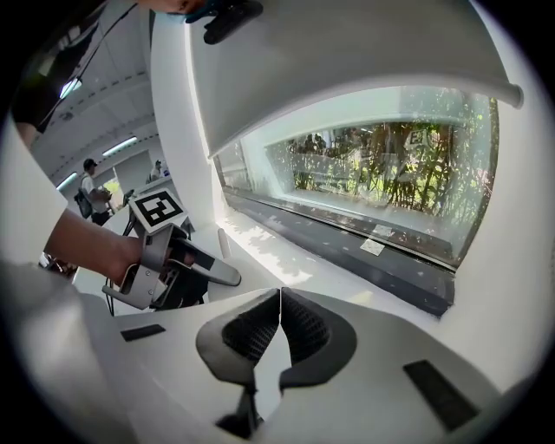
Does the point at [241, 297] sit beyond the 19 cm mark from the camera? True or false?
false

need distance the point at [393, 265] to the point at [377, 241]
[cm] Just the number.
7.2

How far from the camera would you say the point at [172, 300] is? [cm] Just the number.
14.7

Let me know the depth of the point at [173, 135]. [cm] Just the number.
43.5

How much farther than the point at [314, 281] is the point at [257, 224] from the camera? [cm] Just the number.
28.2

